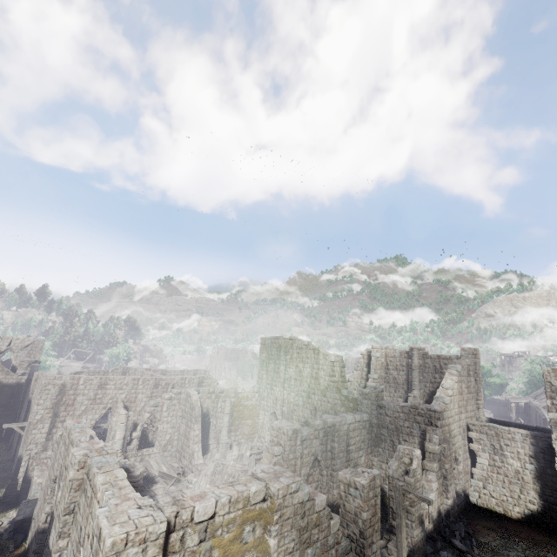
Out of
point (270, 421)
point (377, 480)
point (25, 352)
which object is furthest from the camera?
point (25, 352)

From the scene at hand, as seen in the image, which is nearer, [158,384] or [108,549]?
[108,549]

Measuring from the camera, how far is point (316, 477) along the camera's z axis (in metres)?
17.8

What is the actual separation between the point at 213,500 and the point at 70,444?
8700 mm

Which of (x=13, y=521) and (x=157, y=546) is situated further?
(x=13, y=521)

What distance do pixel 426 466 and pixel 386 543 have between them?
518 cm

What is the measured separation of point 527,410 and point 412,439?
42.6 m

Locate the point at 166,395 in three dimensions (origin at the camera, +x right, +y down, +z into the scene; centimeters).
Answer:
(-1027, 1075, 2558)

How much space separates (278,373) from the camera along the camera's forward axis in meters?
31.9

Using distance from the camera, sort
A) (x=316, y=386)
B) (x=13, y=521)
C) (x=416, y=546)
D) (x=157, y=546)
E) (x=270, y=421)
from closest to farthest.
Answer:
(x=157, y=546) < (x=416, y=546) < (x=13, y=521) < (x=316, y=386) < (x=270, y=421)

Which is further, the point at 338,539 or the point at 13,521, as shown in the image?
the point at 13,521

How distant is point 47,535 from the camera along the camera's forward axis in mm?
11570

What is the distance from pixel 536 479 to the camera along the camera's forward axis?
19109mm

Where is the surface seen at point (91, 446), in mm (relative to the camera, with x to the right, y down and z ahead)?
(-7201, 6496, 10742)

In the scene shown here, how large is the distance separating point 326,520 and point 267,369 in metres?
23.0

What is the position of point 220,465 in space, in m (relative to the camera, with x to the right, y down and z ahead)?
(-4.63, 14.95, 22.30)

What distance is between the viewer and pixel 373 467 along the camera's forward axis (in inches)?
845

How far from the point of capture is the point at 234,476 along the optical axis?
1381 cm

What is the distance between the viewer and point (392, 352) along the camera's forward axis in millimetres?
32188

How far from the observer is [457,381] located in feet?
73.9

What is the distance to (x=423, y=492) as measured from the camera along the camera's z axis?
17.0 m

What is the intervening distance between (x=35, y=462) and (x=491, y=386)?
72675 millimetres

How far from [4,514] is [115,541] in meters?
18.5
